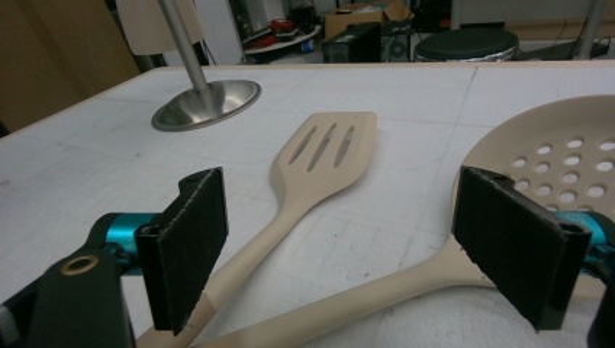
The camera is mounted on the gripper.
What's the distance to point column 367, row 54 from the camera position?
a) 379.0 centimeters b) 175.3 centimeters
b)
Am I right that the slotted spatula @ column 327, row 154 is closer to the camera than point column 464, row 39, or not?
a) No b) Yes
b)
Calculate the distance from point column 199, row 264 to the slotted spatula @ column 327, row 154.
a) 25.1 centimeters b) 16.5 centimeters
b)
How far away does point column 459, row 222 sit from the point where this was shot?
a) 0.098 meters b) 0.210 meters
a)
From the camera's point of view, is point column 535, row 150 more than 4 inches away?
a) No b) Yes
b)
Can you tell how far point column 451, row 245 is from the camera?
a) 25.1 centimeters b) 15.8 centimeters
b)
